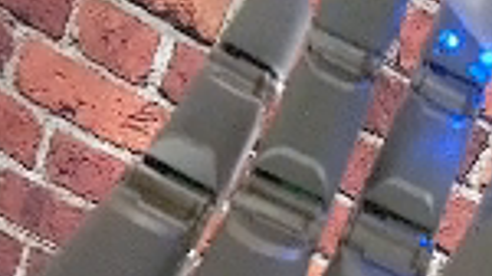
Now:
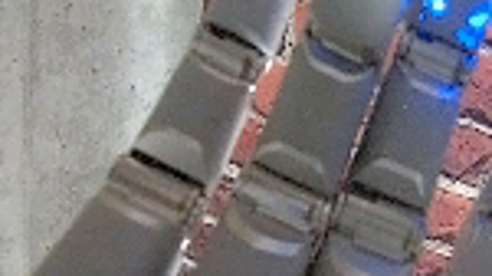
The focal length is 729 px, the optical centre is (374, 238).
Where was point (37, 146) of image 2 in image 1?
out of view
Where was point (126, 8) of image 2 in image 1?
out of view
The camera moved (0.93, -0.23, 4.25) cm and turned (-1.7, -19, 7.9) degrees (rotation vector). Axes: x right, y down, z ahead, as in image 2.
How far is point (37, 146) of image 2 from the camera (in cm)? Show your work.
Match in image 1: out of view, so can't triangulate
Depth ≈ 75.5 cm
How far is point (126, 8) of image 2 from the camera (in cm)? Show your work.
Match in image 1: out of view, so can't triangulate
Depth ≈ 81.5 cm
